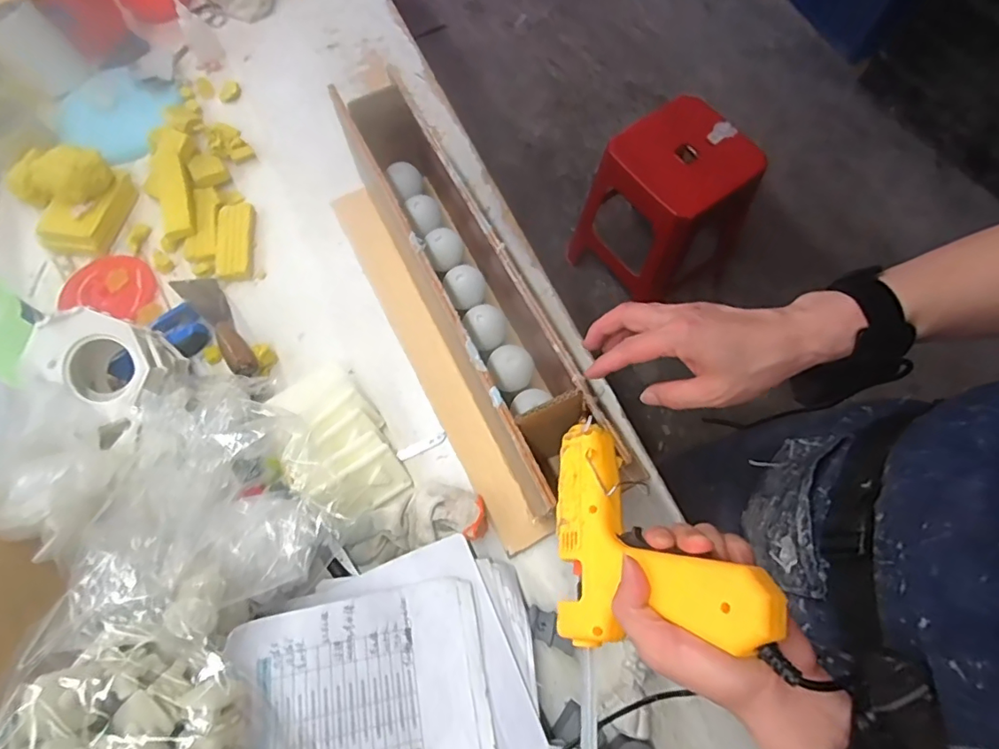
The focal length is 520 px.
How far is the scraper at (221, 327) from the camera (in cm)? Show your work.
Edges: (189, 279), (257, 374)
True span ≈ 14.4 cm
Apparent span = √((257 − 189)² + (374 − 279)²) = 117 px
Distance from the camera = focal length × true span / apparent span = 520 × 14.4 / 117 = 64.0 cm
